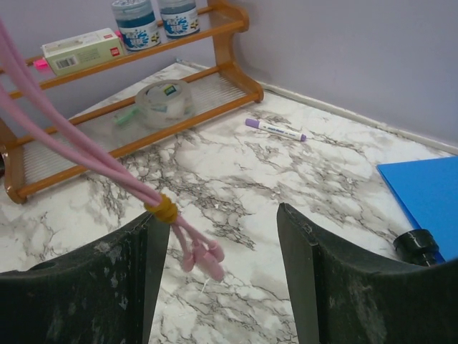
If a hook dragged the blue folder horizontally until it lined up with the picture's centre, would it move left or right? left
Scanning this image left to right, as in English, would you reach the blue folder after or before the centre? after
